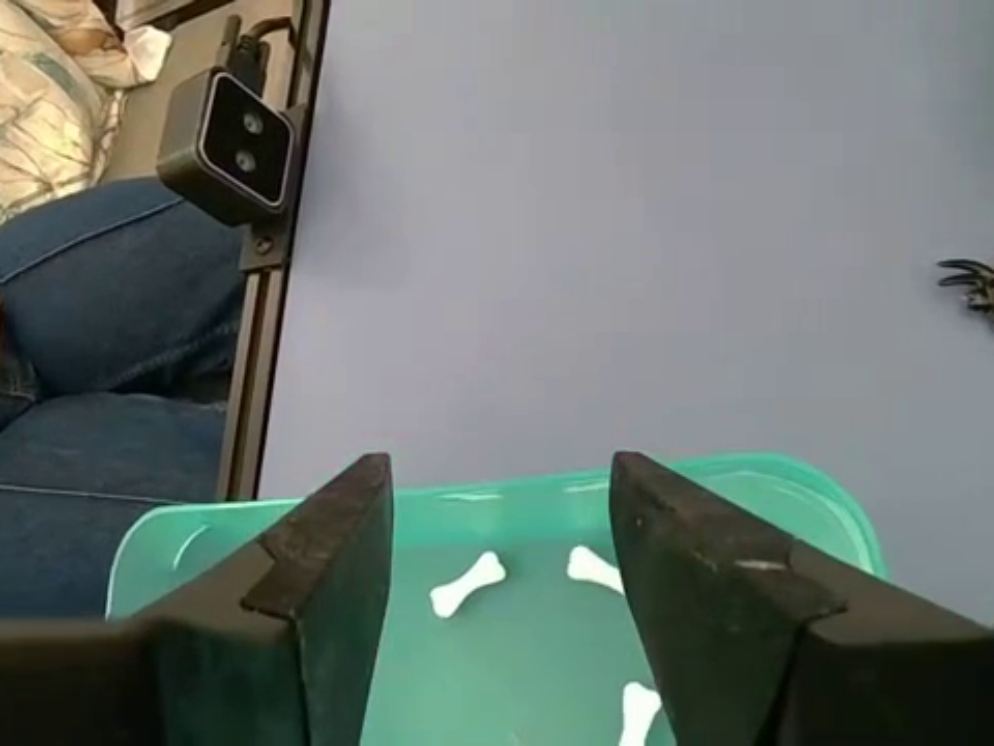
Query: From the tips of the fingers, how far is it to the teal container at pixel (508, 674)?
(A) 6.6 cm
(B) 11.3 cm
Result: (B) 11.3 cm
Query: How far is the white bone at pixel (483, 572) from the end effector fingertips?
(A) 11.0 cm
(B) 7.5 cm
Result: (A) 11.0 cm
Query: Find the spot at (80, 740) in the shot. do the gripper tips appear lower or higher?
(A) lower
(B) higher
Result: (B) higher
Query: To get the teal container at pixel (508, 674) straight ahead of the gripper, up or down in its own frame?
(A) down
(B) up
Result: (A) down
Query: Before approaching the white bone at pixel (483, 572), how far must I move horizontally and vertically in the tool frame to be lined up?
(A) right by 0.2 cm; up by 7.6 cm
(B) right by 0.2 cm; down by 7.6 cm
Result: (B) right by 0.2 cm; down by 7.6 cm
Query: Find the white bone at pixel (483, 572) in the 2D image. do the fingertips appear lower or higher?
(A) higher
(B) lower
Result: (A) higher
